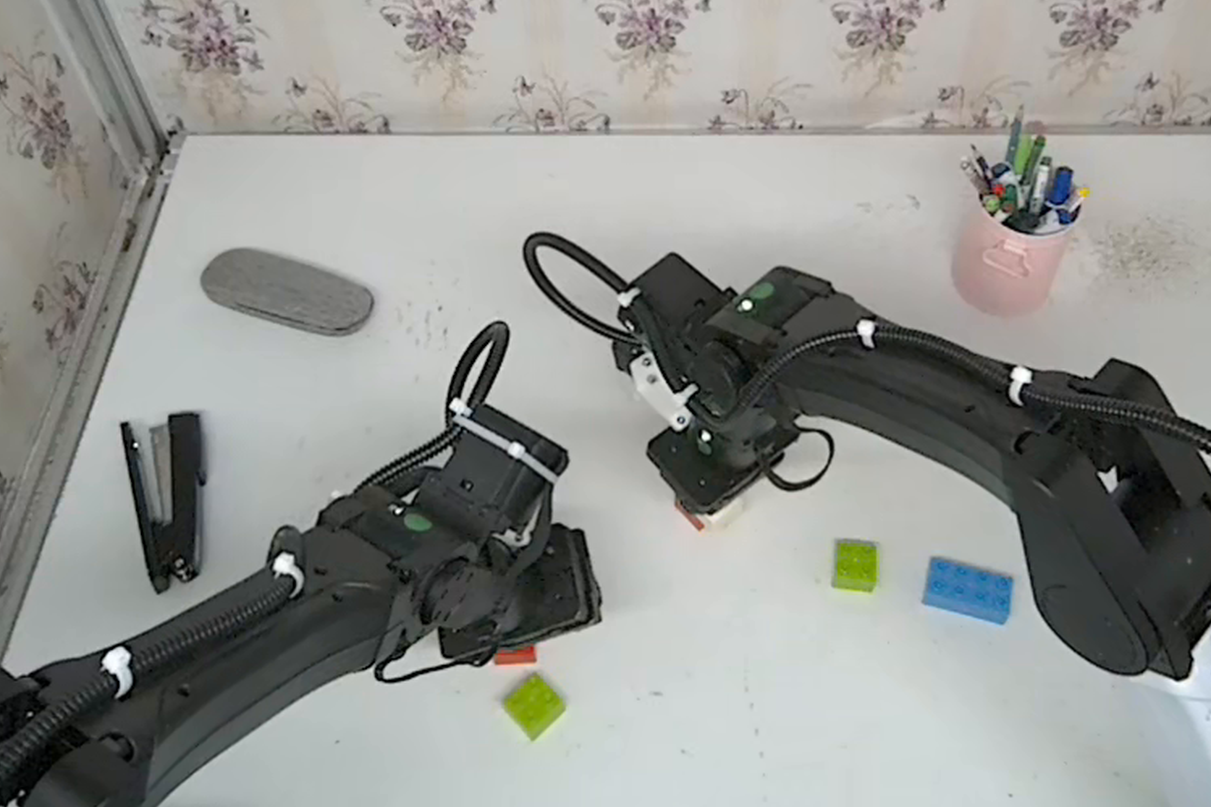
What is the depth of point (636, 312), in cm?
78.0
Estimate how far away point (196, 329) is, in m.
1.061
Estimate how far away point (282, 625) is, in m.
0.532
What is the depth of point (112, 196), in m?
1.206
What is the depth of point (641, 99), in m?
1.226
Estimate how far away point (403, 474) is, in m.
0.690
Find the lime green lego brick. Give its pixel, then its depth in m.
(534, 705), 0.840 m
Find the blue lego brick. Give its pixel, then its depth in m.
(949, 584), 0.897 m
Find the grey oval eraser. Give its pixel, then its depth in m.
(280, 287), 1.046 m
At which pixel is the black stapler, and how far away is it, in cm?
(168, 456), 95.2 cm
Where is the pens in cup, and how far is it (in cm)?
(1025, 193), 105.8 cm
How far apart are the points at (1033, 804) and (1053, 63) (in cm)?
70.7
